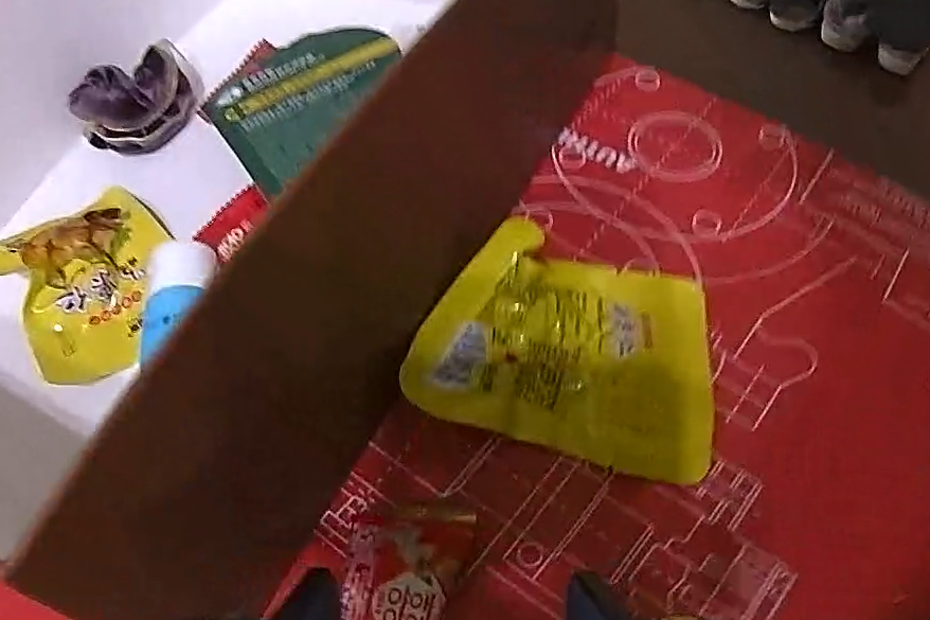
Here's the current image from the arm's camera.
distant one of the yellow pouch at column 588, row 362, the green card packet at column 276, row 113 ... The green card packet.
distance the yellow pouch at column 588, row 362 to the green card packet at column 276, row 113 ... 17 cm.
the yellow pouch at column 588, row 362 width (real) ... 10 cm.
